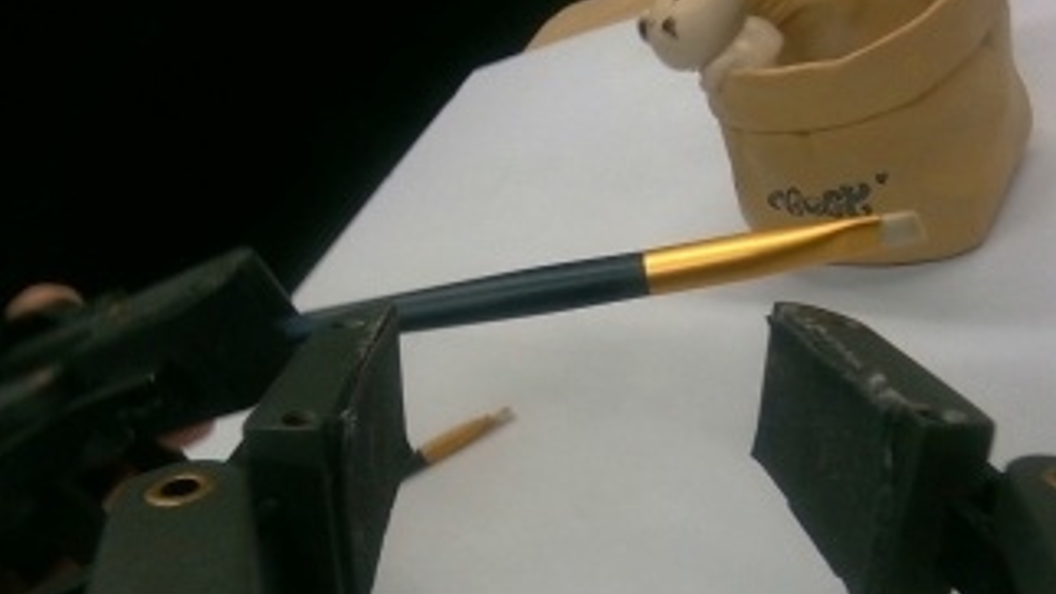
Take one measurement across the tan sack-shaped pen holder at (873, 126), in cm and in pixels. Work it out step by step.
True size ≈ 8.6 cm
Edges: (719, 123), (1028, 123)
Apparent size = 1028 - 719 = 309 px
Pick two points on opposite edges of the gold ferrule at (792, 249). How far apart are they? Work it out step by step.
True size ≈ 3.7 cm
Edges: (648, 273), (877, 235)
Apparent size = √((877 - 648)² + (273 - 235)²) = 232 px
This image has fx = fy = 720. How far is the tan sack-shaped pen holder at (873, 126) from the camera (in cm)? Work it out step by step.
Distance from the camera = focal length × true size / apparent size = 720 × 8.6 / 309 = 20.0 cm
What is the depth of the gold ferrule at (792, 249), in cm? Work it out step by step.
Distance from the camera = focal length × true size / apparent size = 720 × 3.7 / 232 = 11.5 cm
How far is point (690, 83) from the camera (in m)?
0.368
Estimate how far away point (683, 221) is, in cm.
30.1
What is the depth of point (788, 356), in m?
0.100
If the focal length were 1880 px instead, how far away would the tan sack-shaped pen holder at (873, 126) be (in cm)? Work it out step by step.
Distance from the camera = focal length × true size / apparent size = 1880 × 8.6 / 309 = 52.3 cm
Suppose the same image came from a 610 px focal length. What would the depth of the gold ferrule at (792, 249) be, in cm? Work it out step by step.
Distance from the camera = focal length × true size / apparent size = 610 × 3.7 / 232 = 9.7 cm
